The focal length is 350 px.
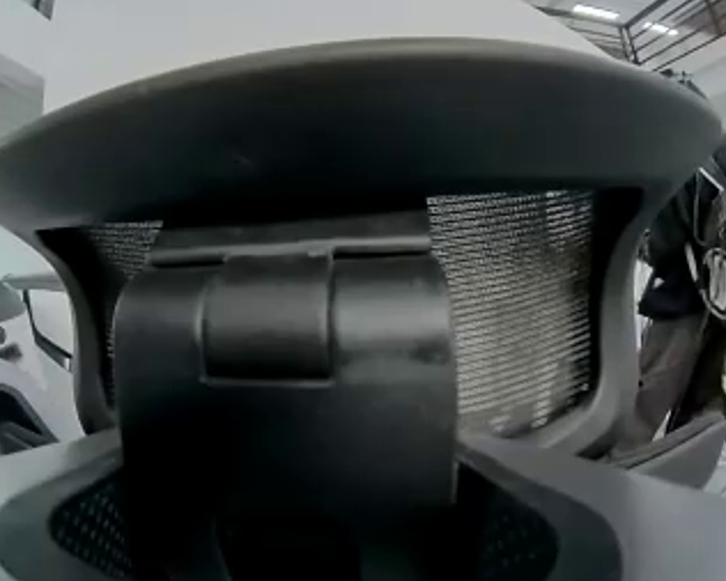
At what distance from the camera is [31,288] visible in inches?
39.93

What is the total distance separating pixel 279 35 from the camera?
1538 millimetres

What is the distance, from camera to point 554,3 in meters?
4.610

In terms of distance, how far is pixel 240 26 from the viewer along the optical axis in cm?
150.3

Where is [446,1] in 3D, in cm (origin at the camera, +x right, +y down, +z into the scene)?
(55.2, -165.4, 165.1)

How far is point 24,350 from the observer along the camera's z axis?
77.1cm

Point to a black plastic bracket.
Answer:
(281, 423)

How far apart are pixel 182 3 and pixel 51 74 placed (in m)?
0.990

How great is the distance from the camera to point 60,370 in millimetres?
1057

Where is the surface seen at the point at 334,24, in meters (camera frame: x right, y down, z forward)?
(-0.108, -1.429, 1.569)

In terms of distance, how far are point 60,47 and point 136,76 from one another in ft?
2.408

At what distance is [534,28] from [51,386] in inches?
124.64

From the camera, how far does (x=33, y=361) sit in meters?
0.816

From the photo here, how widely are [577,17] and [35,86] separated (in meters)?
6.450

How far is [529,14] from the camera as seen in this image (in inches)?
68.88
